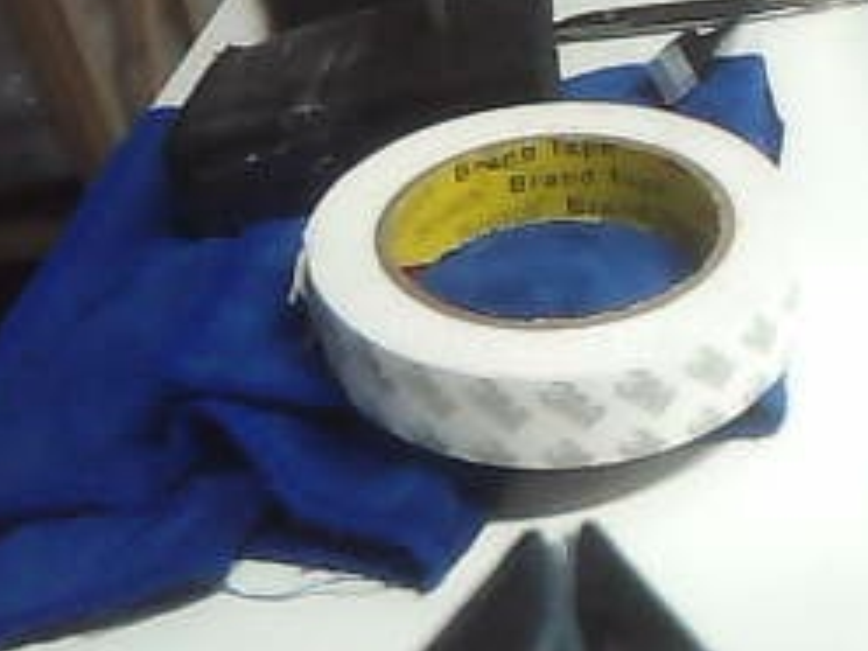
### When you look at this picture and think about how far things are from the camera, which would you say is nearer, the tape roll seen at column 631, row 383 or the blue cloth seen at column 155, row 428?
The tape roll

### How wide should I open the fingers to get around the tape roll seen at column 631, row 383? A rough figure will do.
11 cm

